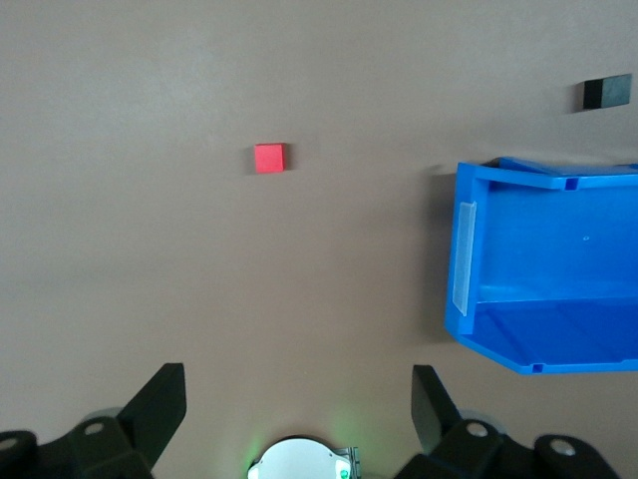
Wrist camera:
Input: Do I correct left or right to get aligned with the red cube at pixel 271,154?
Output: left
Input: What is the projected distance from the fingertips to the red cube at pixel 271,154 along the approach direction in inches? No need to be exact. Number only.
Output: 14
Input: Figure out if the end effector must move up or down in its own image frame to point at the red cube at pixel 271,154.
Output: up
